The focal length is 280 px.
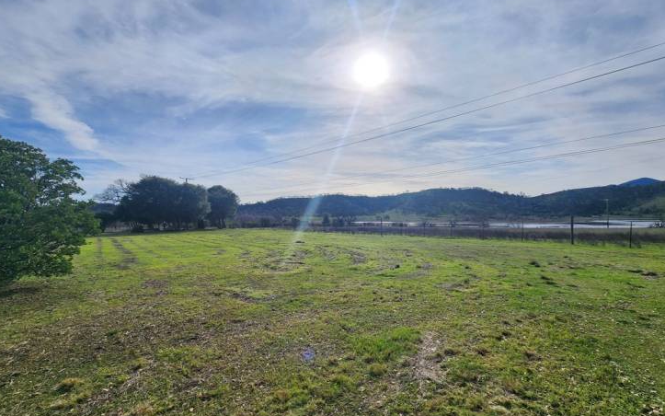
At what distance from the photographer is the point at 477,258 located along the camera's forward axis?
1753cm

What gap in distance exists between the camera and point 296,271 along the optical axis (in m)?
14.1

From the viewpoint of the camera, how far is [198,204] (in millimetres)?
61573

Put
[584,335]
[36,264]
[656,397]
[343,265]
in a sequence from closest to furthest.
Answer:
[656,397] < [584,335] < [36,264] < [343,265]

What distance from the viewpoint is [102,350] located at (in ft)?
20.5

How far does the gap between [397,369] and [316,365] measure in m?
1.48

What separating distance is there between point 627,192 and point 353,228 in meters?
80.7

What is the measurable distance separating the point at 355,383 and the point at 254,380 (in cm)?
172

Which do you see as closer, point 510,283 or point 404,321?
point 404,321

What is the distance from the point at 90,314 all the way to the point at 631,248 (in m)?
32.0

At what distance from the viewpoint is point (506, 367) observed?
485cm

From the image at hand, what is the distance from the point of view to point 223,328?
23.8 feet

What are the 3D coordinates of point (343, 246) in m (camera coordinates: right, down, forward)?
(1.09, 3.64, 26.19)

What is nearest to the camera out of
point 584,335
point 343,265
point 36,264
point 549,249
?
point 584,335

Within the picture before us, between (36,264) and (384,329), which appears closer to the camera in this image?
(384,329)

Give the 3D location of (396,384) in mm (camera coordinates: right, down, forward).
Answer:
(1066, 2904, 4523)

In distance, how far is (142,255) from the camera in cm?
2150

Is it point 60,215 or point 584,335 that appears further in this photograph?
point 60,215

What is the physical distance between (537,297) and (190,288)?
490 inches

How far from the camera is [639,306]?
25.6ft

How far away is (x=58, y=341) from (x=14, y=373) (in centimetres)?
141

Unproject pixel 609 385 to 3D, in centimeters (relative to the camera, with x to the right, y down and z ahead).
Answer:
(439, 281, 422)

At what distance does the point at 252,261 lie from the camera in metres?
17.6
